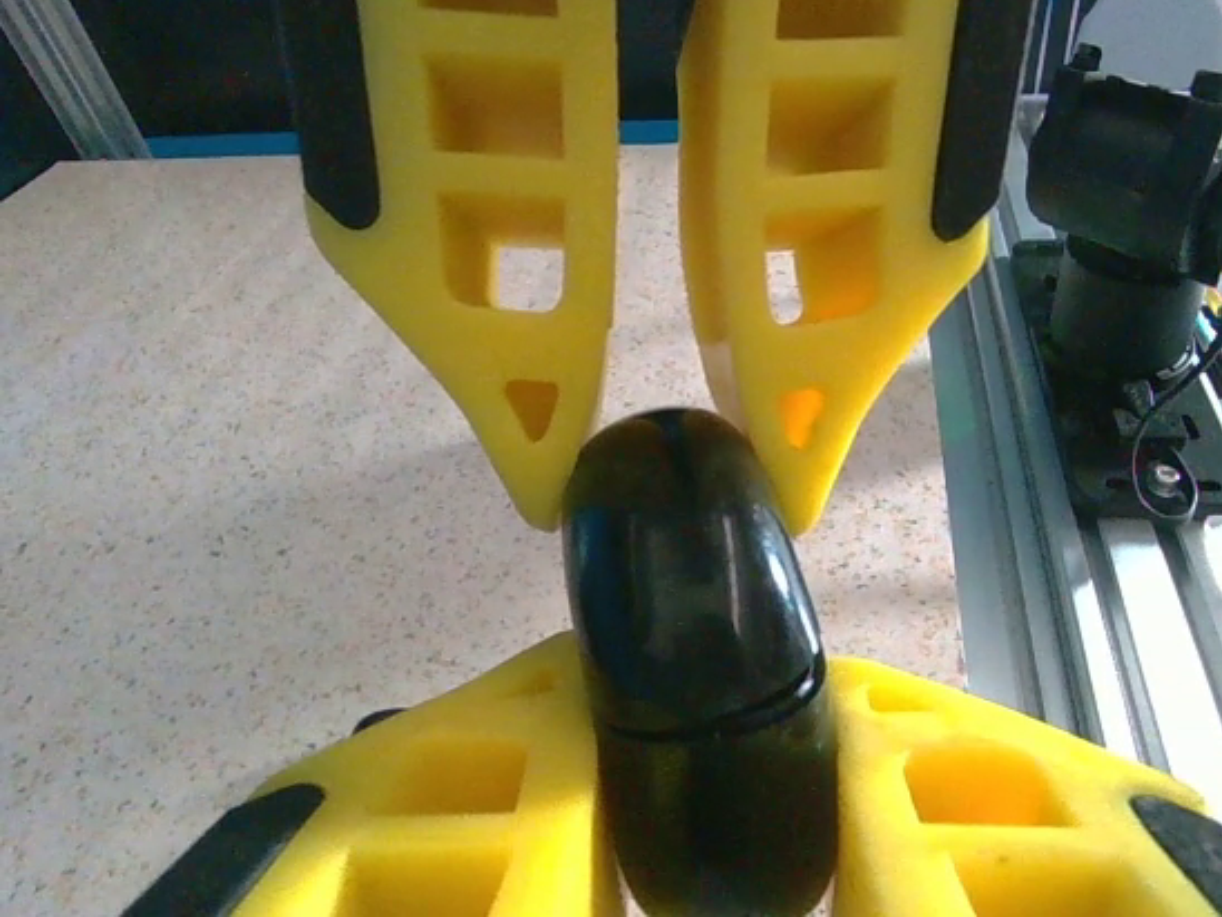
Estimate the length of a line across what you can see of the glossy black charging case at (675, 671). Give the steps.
Actual size ≈ 1.8 cm
Endpoints: (587, 686), (820, 647)
Size in the image = √((820 - 587)² + (686 - 647)²) = 236 px
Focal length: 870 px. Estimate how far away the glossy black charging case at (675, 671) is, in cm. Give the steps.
Depth = focal length · actual size / size in the image = 870 · 1.8 / 236 = 6.6 cm
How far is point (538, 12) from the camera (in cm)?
8.1
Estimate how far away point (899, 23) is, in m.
0.074
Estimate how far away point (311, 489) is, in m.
0.409
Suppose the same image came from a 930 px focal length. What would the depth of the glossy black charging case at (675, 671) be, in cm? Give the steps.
Depth = focal length · actual size / size in the image = 930 · 1.8 / 236 = 7.1 cm
